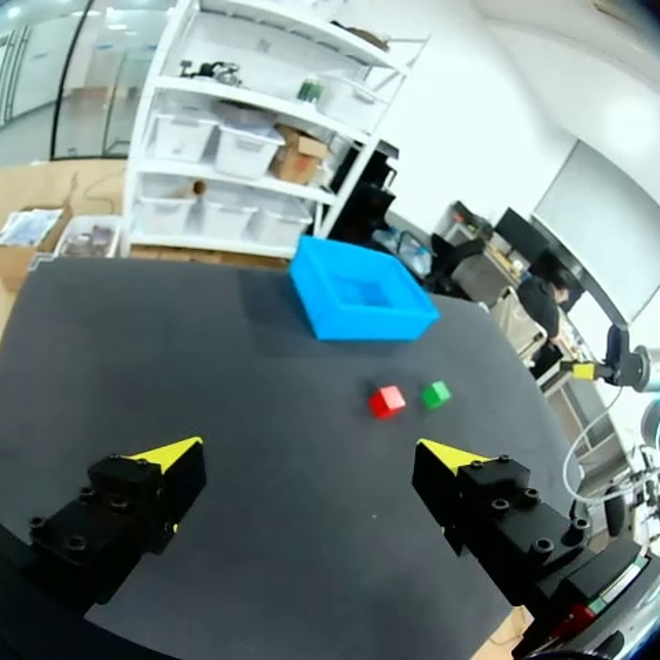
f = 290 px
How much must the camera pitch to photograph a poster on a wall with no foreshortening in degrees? 38 deg.
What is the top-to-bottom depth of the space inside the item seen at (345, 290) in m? 0.066 metres.
